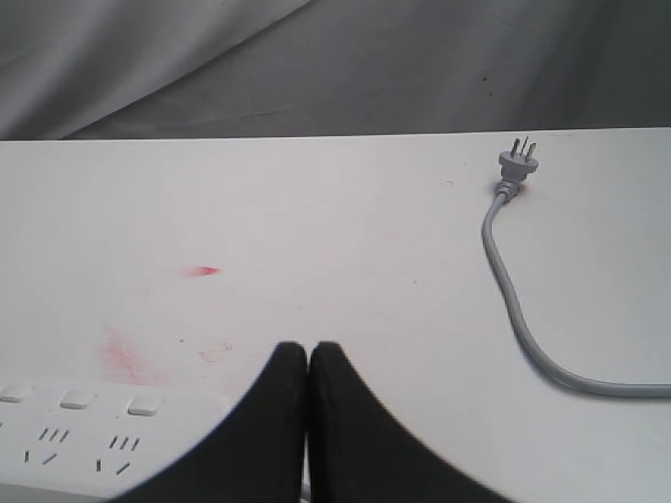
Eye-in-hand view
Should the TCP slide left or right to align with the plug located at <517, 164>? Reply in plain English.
Relative to the end effector, the plug located at <517, 164> falls on the right.

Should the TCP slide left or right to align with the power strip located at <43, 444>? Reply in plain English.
Relative to the end effector, the power strip located at <43, 444> falls on the left.

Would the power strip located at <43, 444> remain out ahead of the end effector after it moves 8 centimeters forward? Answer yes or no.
Yes

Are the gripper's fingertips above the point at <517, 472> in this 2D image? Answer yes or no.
Yes.

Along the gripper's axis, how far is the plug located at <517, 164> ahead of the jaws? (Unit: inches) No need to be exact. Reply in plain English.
The remaining forward travel before the fingers are even with the plug located at <517, 164> is 16 inches.

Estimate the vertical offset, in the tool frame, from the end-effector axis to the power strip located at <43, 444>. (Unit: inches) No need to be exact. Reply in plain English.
For the arm to point straight at the power strip located at <43, 444>, its up/down shift in gripper coordinates is 5 inches down.

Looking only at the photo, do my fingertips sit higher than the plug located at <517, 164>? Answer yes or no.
No.

